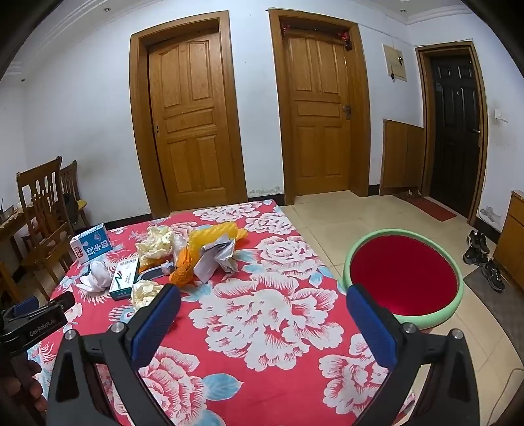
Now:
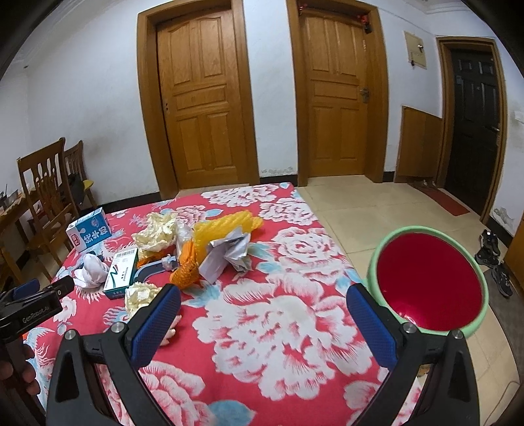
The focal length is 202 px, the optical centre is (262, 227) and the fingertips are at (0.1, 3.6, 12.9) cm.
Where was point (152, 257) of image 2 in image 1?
[152, 264]
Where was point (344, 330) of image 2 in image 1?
[317, 314]
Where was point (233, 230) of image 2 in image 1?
[221, 236]
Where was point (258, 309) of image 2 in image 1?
[244, 300]
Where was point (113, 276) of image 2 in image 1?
[117, 280]
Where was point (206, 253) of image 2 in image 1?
[200, 256]
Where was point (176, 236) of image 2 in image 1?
[173, 246]
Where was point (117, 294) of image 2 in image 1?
[121, 295]
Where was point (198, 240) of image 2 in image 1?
[193, 245]
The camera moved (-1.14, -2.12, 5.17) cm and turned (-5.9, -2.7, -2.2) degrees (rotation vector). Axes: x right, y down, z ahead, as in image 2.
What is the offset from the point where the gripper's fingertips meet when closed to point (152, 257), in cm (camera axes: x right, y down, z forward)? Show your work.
Match in image 1: (152, 264)
Lens distortion: too large to triangulate
Depth by eye ≈ 27.1 cm
Right of the camera ≈ -16.7 cm
Down from the camera ≈ 4.4 cm
Offset = (right, down, depth) - fingertips = (-16.7, 4.4, 27.1) - (0.1, 3.6, 12.9) = (-16.8, 0.8, 14.2) cm
If I closed now, would that point be between the fingertips? no
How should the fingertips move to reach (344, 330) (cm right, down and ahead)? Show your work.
Match in image 1: (317, 314)
Lens distortion: too large to triangulate
Depth by eye ≈ 17.1 cm
Right of the camera ≈ 8.2 cm
Down from the camera ≈ 10.3 cm
Offset = (right, down, depth) - fingertips = (8.2, 10.3, 17.1) - (0.1, 3.6, 12.9) = (8.1, 6.7, 4.2) cm
If I closed now, would that point be between the fingertips? no
